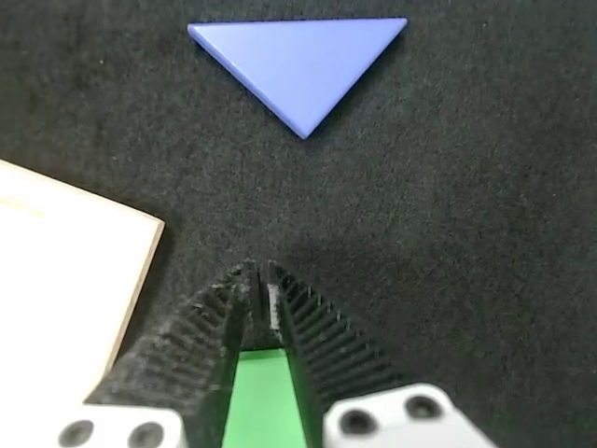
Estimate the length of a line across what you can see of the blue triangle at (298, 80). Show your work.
True span ≈ 3.5 cm
Opposite edges: (297, 21), (300, 137)
Apparent span = √((300 - 297)² + (137 - 21)²) = 116 px
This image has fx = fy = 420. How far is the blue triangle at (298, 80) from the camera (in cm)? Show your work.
Distance = focal length · true span / apparent span = 420 · 3.5 / 116 = 12.7 cm
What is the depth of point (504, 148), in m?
0.14
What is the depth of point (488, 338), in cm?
14.8
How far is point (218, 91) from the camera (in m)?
0.14
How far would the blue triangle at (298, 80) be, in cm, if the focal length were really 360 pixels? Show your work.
Distance = focal length · true span / apparent span = 360 · 3.5 / 116 = 10.9 cm
